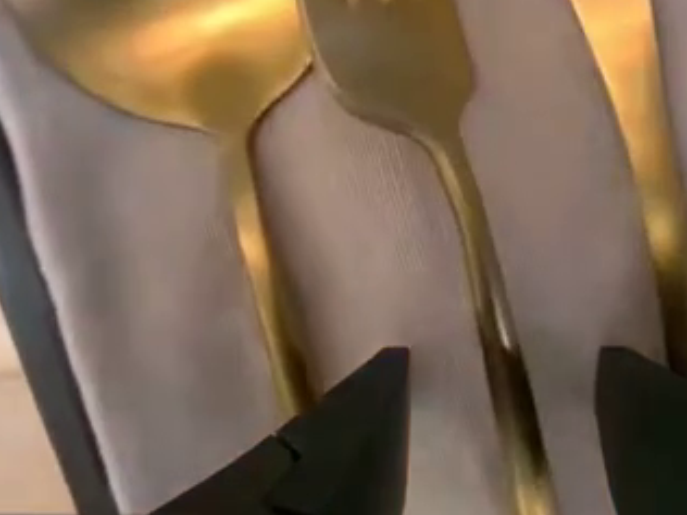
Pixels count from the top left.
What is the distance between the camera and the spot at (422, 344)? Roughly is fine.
~0.11 meters

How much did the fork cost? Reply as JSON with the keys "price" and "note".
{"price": null, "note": "The price can't be told from the photo."}

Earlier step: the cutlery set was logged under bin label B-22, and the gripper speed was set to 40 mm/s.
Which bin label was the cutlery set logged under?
Bin label B-22.

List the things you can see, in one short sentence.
I can see a spoon, a fork, part of a third gold-coloured utensil, a pinkish cloth and dark gripper fingers.

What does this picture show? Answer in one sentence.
It shows a close view of gold-coloured cutlery lying on a pale pinkish cloth, with two dark gripper fingers reaching in from the bottom.

